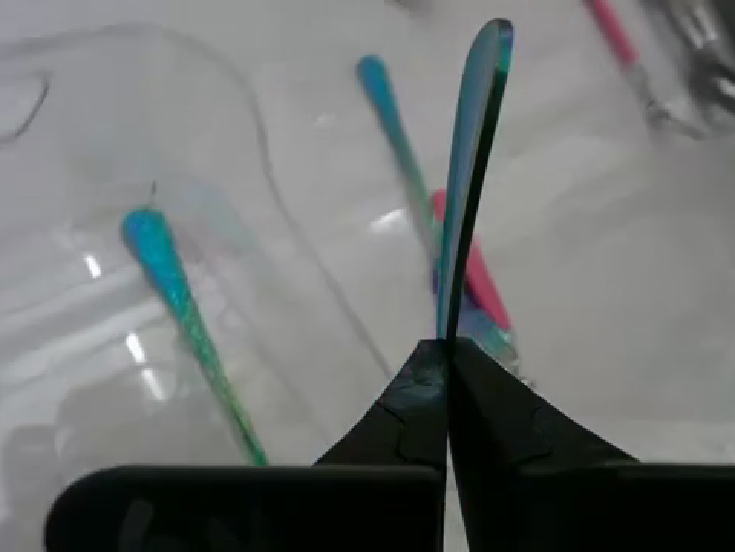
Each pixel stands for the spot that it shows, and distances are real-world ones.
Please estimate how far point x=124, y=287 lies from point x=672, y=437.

~393 mm.

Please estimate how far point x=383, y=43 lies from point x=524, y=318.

~204 mm.

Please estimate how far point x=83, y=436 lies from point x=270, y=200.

~138 mm.

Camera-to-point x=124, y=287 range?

~224 mm.

